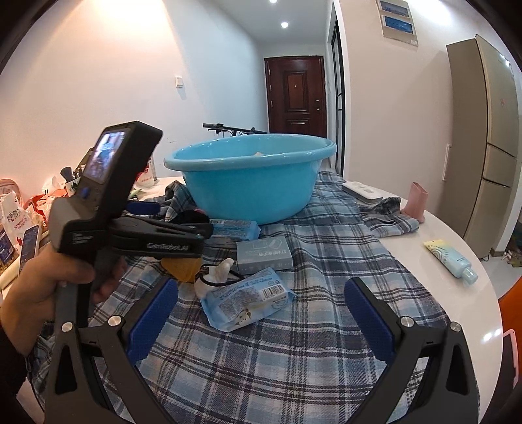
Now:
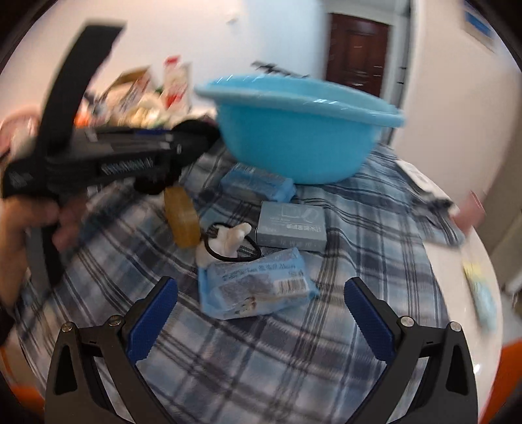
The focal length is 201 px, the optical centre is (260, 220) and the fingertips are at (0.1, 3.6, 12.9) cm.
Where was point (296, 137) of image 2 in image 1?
[254, 188]
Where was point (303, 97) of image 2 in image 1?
[251, 157]
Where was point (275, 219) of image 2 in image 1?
[249, 252]
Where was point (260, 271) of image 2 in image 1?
[247, 286]
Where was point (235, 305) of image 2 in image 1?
[234, 316]
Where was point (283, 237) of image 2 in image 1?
[258, 263]
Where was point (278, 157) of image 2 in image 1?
[241, 206]
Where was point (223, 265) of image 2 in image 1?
[218, 290]
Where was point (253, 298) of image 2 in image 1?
[246, 309]
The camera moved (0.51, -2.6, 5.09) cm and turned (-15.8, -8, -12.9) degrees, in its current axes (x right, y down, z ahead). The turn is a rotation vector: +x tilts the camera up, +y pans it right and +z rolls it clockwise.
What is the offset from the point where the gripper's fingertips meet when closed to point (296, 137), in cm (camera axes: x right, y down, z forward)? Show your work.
Same point in image 1: (254, 188)
Lens distortion: small
Corrected for the turn = (254, 188) rotated by (15.8, 8, 12.9) degrees = (298, 130)
Disparity in y = 130 - 137 = -7 px, too small to triangulate
Depth by eye ~ 18.1 cm
Right of the camera ~ 3.4 cm
Down from the camera ~ -8.0 cm
Offset = (right, down, depth) - fingertips = (3.4, -8.0, 18.1) - (0.1, 3.6, 12.9) = (3.3, -11.6, 5.2) cm
Between the fingers? no
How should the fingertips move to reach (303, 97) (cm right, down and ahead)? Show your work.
Same point in image 1: (251, 157)
Lens distortion: too large to triangulate
Depth by eye ~ 13.5 cm
Right of the camera ~ 3.4 cm
Down from the camera ~ -9.7 cm
Offset = (right, down, depth) - fingertips = (3.4, -9.7, 13.5) - (0.1, 3.6, 12.9) = (3.3, -13.3, 0.6) cm
Between the fingers? no
